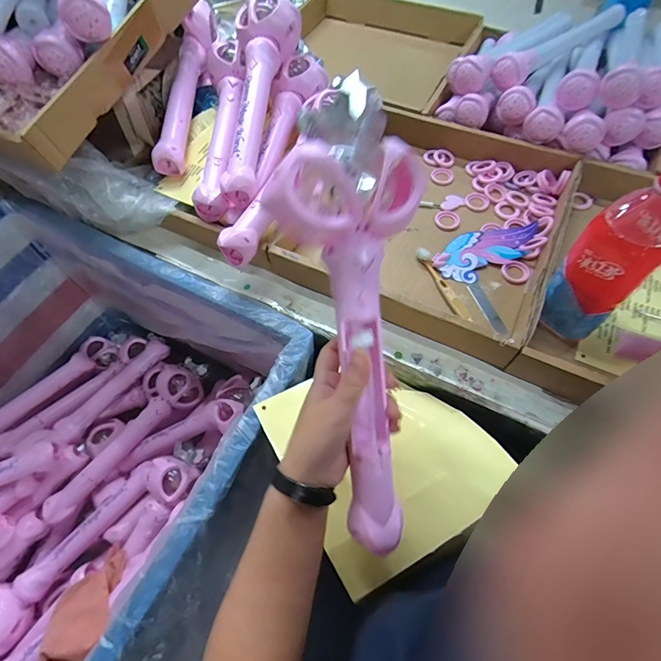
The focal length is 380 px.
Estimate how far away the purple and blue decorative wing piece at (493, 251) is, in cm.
56.3
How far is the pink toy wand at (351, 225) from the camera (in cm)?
31.1
